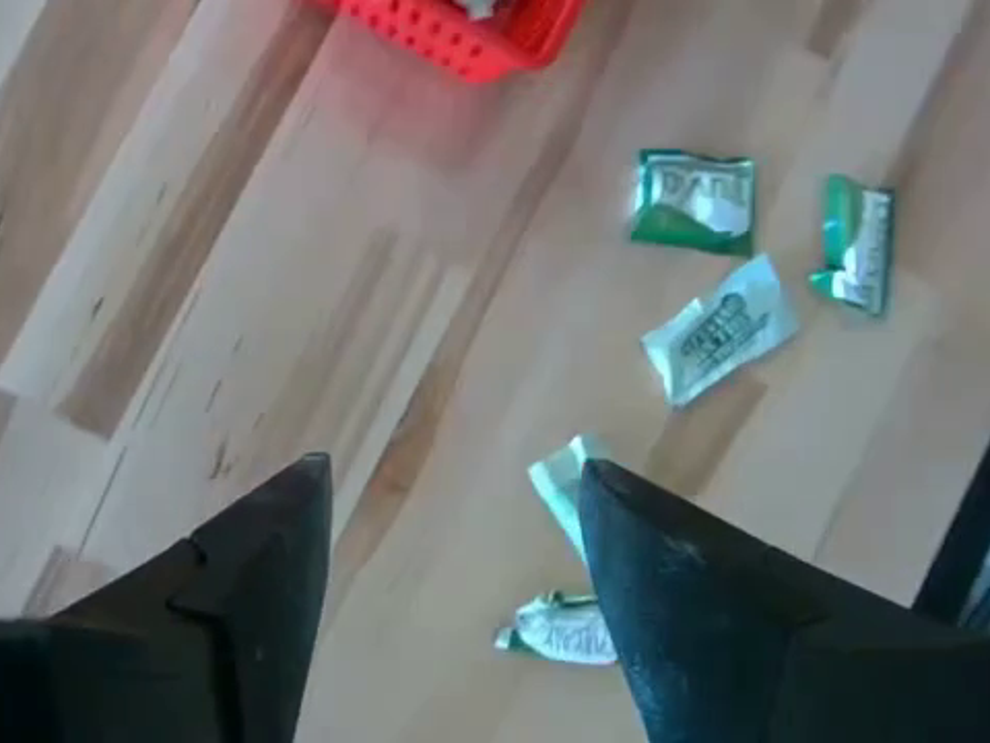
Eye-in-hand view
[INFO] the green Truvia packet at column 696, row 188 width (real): 34 millimeters
